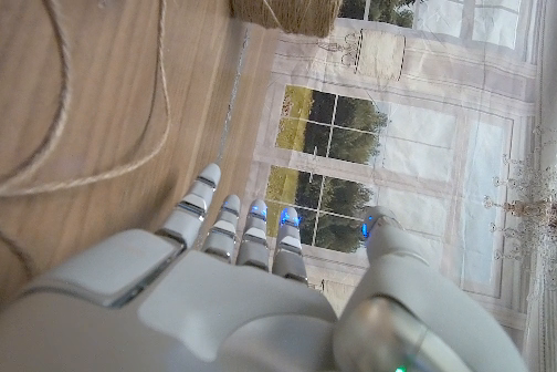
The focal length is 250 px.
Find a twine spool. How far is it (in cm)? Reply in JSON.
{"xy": [304, 16], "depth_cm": 23.7}
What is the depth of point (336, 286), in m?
0.55
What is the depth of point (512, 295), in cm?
54.8
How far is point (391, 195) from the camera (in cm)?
56.9
